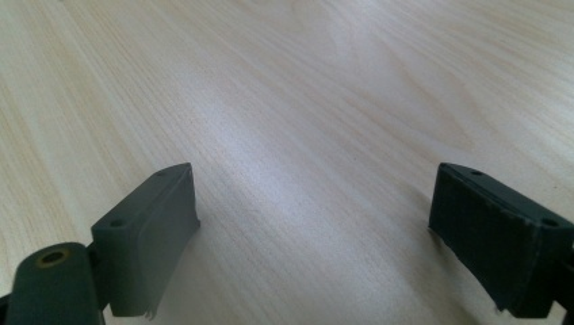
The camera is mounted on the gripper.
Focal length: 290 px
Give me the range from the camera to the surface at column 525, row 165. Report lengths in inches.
Approx. 5.5 inches.
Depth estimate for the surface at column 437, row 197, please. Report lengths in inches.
Approx. 3.8 inches.
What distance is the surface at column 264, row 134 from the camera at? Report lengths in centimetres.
Approx. 15.3 centimetres.
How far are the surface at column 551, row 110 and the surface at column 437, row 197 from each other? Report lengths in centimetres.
Approx. 11.7 centimetres.
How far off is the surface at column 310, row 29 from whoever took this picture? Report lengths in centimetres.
Approx. 19.4 centimetres.
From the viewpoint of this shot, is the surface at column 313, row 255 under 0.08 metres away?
No.
